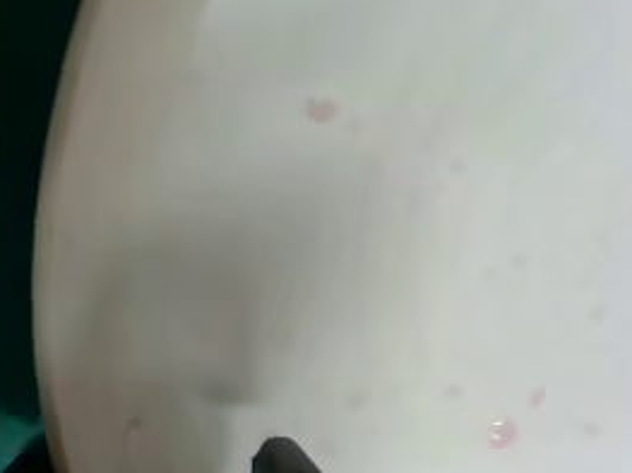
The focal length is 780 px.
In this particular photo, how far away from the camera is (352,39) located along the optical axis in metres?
0.085

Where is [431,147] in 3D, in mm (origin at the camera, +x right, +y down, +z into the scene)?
(13, -10, 94)

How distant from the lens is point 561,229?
0.106m

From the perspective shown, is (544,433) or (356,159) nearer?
(356,159)

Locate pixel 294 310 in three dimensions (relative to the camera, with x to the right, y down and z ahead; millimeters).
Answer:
(-3, 9, 94)

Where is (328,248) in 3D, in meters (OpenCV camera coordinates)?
(0.001, 0.001, 0.093)

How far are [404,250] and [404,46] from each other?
2.4 cm

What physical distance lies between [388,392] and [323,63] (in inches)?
1.72

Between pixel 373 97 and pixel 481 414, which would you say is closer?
pixel 373 97

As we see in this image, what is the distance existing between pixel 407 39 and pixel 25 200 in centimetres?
4.8

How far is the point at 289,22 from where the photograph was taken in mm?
81

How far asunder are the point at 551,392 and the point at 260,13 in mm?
67

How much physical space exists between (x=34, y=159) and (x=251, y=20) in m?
0.030

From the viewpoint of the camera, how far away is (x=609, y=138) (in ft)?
0.339

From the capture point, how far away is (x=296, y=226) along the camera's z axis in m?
0.090

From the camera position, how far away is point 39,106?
0.281 ft

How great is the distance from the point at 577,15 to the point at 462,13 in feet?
0.048

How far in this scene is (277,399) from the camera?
9.8 centimetres

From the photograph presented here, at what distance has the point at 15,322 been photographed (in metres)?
0.094

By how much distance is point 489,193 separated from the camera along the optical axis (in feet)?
0.327
